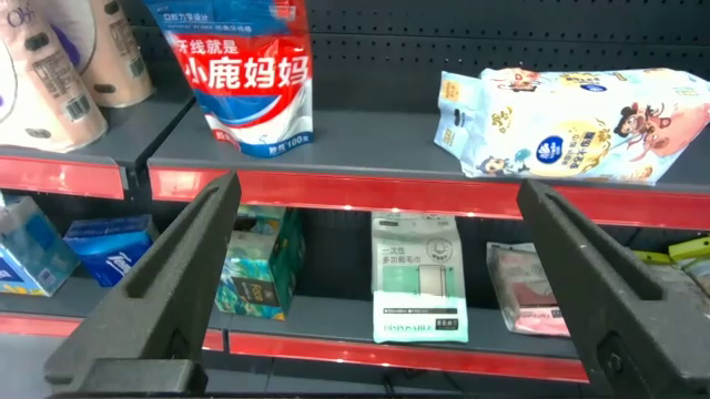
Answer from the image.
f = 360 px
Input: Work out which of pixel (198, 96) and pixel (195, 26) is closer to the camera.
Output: Pixel (195, 26)
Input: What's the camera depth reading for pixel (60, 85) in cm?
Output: Around 43.3 cm
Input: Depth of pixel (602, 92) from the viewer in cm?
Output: Around 34.1 cm
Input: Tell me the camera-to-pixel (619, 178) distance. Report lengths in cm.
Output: Around 38.7 cm
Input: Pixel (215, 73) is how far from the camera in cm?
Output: Around 39.1 cm
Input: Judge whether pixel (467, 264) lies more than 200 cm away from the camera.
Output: No
